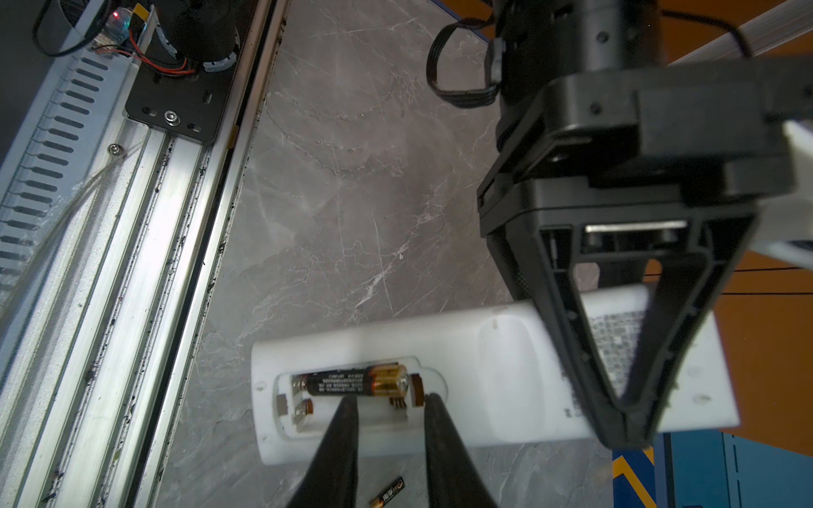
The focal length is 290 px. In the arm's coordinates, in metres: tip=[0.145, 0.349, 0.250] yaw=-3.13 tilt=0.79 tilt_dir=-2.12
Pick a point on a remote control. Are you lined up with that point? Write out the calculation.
Remote control: pixel (484, 374)
Spot straight below the gripper: (376, 397)
Offset right in the picture ≈ 0.034 m
Offset up in the picture ≈ 0.008 m
Picture right, in the arm's axes = (cos(yaw), sin(yaw)) = (cos(-3.13), sin(-3.13)) = (-1.000, -0.012)
Picture up, in the arm's axes = (-sin(yaw), cos(yaw)) = (0.012, -1.000)
Move = offset right * picture right + offset up * picture up = 0.034 * (-1.000, -0.012) + 0.008 * (0.012, -1.000) = (-0.034, -0.008) m
Target = tip + move = (0.145, 0.349) + (-0.034, -0.008) = (0.111, 0.341) m
Length of the move = sqrt((-0.034)^2 + (-0.008)^2) = 0.035 m
Lined up (within 0.02 m)? 0.035 >= 0.02, so no
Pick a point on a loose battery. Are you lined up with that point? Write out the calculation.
Loose battery: pixel (390, 491)
Spot straight below the gripper: (376, 397)
Offset right in the picture ≈ 0.120 m
Offset up in the picture ≈ -0.166 m
Picture right, in the arm's axes = (cos(yaw), sin(yaw)) = (cos(-3.13), sin(-3.13)) = (-1.000, -0.012)
Picture up, in the arm's axes = (-sin(yaw), cos(yaw)) = (0.012, -1.000)
Move = offset right * picture right + offset up * picture up = 0.120 * (-1.000, -0.012) + (-0.166) * (0.012, -1.000) = (-0.122, 0.165) m
Target = tip + move = (0.145, 0.349) + (-0.122, 0.165) = (0.023, 0.514) m
Length of the move = sqrt((-0.122)^2 + 0.165^2) = 0.205 m
Lined up (within 0.02 m)? 0.205 >= 0.02, so no
